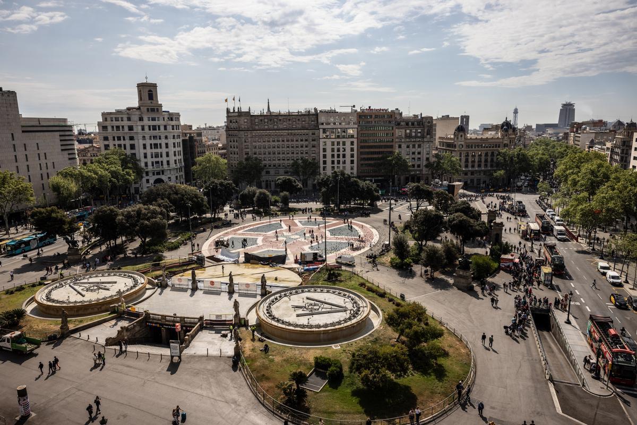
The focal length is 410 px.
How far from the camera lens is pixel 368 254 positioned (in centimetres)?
6812

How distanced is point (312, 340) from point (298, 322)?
263 cm

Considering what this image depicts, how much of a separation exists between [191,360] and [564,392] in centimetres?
3065

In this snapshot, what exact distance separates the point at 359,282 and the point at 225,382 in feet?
84.4

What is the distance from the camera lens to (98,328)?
41062 millimetres

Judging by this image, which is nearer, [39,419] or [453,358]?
[39,419]

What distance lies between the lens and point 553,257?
193 feet

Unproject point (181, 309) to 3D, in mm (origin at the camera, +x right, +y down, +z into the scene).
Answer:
(-15149, 10695, 45250)

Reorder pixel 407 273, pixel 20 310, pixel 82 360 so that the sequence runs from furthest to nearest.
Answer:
pixel 407 273 > pixel 20 310 > pixel 82 360

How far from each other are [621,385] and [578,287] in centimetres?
2361

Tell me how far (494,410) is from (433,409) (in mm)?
4528

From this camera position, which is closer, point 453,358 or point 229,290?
point 453,358

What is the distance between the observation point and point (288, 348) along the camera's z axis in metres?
36.9

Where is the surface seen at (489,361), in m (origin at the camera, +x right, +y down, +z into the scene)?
(15.32, 13.33, 36.69)

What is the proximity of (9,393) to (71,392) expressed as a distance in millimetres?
4478

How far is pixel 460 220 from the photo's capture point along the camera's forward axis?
63875 mm

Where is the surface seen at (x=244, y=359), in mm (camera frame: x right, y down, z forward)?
(-6278, 12489, 34750)

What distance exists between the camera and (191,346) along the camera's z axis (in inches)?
1485

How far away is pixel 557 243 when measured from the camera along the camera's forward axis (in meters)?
76.2

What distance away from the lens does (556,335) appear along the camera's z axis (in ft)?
143

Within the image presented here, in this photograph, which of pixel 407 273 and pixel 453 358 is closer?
pixel 453 358

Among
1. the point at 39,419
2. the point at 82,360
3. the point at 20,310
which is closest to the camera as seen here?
the point at 39,419

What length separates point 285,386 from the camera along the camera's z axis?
98.1 ft
